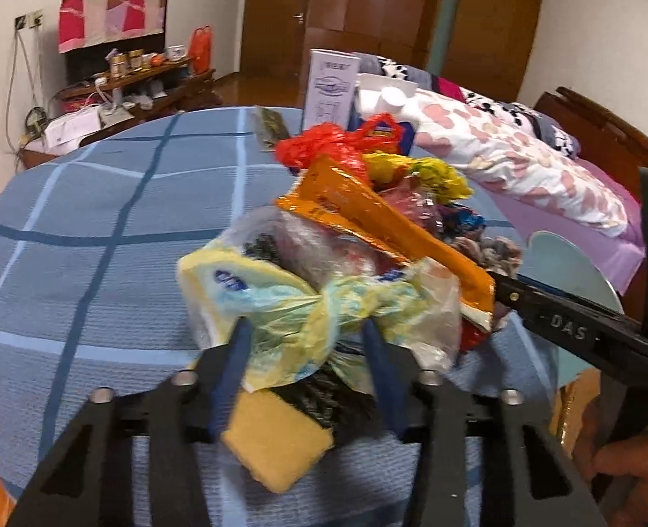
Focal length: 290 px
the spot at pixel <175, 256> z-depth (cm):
19.4
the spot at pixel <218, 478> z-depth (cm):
9.9
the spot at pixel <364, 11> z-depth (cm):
216.6
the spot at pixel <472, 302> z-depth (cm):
13.7
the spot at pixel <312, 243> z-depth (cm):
13.9
